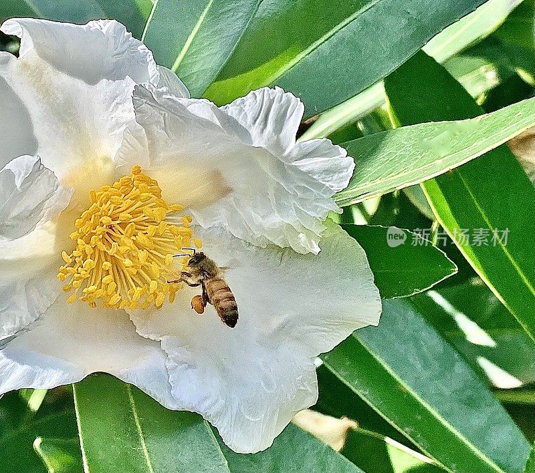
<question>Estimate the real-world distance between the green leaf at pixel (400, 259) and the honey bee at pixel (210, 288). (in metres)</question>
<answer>0.037</answer>
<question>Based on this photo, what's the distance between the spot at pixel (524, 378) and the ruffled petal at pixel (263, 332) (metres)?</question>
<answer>0.077</answer>
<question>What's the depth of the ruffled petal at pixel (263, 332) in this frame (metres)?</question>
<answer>0.159</answer>
